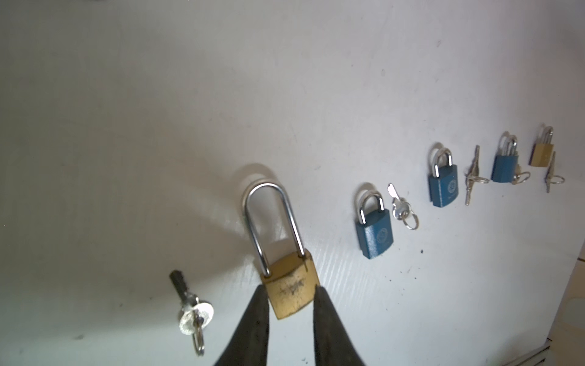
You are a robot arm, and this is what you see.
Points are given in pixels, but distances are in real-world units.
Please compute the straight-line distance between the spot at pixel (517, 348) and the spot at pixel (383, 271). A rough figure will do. 42 centimeters.
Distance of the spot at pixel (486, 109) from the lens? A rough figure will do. 18 centimeters.
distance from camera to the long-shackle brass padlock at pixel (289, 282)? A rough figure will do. 11 centimeters.
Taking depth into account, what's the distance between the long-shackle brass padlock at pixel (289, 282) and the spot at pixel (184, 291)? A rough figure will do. 5 centimeters.
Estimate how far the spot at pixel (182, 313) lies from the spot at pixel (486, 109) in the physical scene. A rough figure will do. 27 centimeters.
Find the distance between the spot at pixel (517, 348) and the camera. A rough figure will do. 35 centimeters.
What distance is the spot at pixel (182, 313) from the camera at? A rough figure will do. 10 centimeters.
